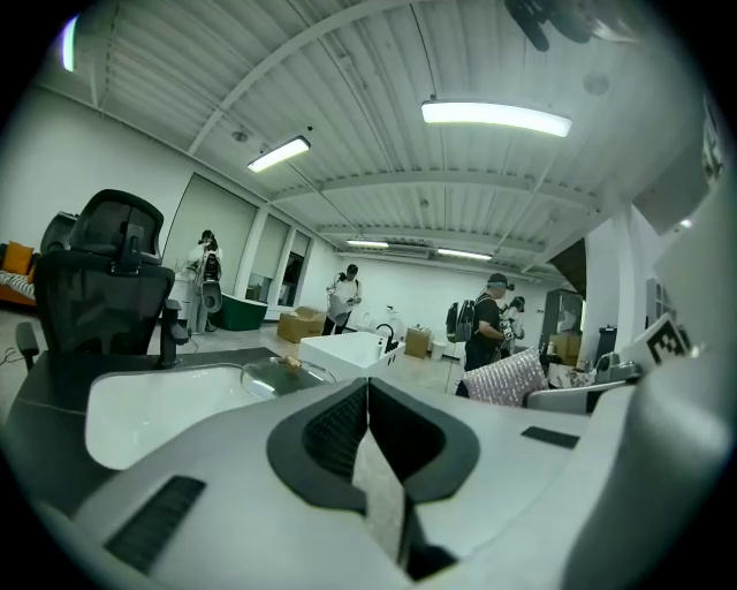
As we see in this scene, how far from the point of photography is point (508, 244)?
2.777 meters

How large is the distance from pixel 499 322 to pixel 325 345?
174.7 cm

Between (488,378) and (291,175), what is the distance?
11.463ft

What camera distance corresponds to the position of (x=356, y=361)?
1348 mm

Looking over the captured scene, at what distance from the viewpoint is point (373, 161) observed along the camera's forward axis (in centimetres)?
201.3

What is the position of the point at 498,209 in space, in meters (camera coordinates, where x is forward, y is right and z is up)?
(2.204, 2.057, 1.308)

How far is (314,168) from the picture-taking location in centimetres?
231.5

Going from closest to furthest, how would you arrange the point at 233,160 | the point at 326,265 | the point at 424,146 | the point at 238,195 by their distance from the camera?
the point at 424,146 < the point at 233,160 < the point at 238,195 < the point at 326,265

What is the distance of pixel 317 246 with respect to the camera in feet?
15.981

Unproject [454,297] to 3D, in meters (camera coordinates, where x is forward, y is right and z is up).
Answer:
(4.290, 2.287, -0.156)

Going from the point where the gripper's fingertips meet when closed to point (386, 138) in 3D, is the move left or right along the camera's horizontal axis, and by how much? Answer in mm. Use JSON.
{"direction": "right", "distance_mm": 207}

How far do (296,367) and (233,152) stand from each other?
342.1 cm

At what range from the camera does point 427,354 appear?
13.855 ft

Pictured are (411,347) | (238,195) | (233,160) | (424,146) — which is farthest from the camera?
(411,347)

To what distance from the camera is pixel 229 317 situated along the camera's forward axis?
2529 mm

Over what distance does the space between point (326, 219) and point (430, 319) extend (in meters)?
3.732

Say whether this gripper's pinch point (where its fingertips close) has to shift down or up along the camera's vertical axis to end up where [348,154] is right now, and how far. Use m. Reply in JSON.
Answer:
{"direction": "up", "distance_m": 1.882}

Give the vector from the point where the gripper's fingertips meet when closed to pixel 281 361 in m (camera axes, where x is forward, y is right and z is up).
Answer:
(0.448, -0.314, -0.194)

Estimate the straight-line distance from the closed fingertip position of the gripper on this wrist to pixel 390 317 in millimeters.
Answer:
4753

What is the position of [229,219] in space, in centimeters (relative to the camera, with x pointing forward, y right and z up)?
(276.2, -272.8, 143.8)

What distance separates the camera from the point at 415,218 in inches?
128.00

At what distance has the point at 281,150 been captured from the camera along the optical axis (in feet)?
5.141

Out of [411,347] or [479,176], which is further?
[411,347]

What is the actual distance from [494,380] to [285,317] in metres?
3.469

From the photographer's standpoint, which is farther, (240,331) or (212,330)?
(240,331)

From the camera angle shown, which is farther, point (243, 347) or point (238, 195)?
point (238, 195)

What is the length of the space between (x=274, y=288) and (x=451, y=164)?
4330mm
